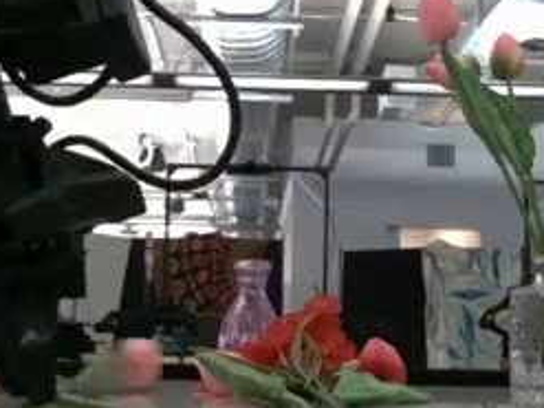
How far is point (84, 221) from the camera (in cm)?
29.8
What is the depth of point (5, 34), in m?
0.335
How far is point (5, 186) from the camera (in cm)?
34.7
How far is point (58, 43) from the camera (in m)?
0.339
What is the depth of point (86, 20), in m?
0.336
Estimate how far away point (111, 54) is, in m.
0.348
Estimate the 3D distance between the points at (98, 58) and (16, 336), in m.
0.140
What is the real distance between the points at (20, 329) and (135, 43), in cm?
15.0
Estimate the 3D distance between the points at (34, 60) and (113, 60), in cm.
3.7
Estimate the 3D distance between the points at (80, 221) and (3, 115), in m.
0.099
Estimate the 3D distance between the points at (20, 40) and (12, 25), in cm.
0.8
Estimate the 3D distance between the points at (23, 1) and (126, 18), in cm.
4.8
